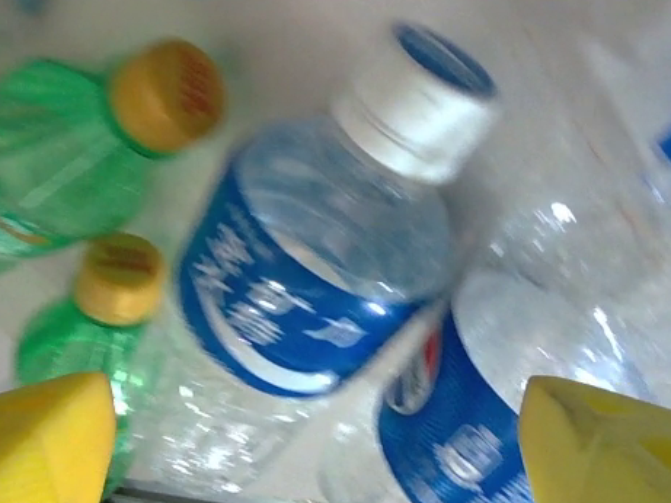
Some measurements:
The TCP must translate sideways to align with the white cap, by 2 centimeters right.
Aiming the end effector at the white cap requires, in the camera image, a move up.
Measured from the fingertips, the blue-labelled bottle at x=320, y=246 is 4 centimeters away.
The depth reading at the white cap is 11 centimeters.
